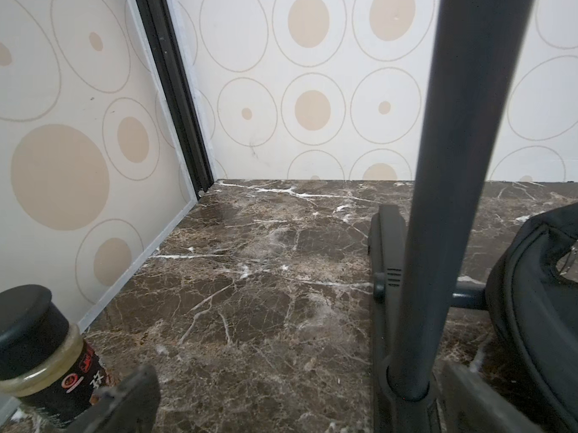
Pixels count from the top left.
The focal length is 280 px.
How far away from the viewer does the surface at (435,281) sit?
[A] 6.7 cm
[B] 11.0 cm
B
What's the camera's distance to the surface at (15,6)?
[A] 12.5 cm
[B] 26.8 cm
B
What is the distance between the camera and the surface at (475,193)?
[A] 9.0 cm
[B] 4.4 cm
A
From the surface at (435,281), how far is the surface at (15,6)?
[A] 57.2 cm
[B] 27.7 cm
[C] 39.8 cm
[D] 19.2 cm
C
